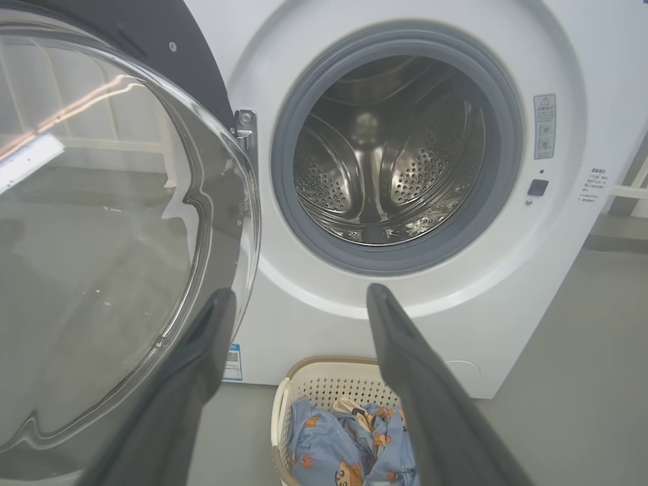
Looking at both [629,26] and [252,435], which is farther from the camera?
[252,435]

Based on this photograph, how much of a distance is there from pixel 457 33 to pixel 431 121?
102 millimetres

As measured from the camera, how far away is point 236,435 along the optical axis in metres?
0.581

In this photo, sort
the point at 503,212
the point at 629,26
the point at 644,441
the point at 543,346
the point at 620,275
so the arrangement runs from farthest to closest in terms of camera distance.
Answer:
the point at 620,275, the point at 543,346, the point at 644,441, the point at 503,212, the point at 629,26

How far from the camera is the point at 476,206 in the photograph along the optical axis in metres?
0.479

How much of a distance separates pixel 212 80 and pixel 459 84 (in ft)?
0.923

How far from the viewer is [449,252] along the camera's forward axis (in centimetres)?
51.3

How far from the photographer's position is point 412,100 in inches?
16.52

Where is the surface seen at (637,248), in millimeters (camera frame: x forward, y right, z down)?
(1280, 1189, 20)

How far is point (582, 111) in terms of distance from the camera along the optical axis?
39.0cm

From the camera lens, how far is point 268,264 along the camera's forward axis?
1.666ft

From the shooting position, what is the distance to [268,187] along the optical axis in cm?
44.4

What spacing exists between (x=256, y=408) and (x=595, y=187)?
2.084ft

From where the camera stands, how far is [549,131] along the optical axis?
0.412 metres

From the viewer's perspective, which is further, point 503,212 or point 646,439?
point 646,439

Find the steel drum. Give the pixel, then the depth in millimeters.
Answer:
[385, 168], 471 millimeters

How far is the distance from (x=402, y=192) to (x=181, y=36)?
334mm

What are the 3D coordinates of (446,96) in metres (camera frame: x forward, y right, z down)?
(0.410, 0.149, -0.179)
